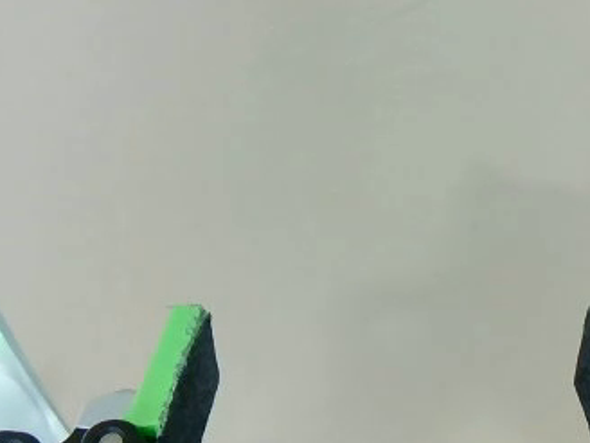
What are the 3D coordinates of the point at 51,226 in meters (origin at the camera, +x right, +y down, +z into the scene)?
(-0.155, 0.005, 0.394)

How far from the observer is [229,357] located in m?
0.413

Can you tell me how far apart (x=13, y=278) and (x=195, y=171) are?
0.148 m

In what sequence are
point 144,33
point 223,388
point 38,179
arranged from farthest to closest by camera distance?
point 223,388
point 38,179
point 144,33

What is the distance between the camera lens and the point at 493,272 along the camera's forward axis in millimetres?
392

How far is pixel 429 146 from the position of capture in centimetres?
37.2

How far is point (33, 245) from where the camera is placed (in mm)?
399

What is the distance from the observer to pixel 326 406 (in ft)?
1.383

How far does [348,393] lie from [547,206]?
0.582 ft

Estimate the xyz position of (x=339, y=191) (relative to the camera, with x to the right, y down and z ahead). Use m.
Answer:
(0.026, -0.017, 0.381)

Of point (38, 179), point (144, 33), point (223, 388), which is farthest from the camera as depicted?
point (223, 388)

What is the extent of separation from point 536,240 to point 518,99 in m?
0.090

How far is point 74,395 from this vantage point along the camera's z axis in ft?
1.403

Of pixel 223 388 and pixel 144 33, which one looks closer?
pixel 144 33

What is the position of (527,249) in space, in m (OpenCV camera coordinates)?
(0.145, 0.019, 0.388)

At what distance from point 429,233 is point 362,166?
2.28 inches

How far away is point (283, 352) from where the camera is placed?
411 millimetres

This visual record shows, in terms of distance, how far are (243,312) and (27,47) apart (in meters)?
0.210

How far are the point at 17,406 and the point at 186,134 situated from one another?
0.324 meters

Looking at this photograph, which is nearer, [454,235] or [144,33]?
[144,33]

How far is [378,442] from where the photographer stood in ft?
1.406

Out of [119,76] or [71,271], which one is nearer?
[119,76]

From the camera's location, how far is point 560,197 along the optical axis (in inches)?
14.87
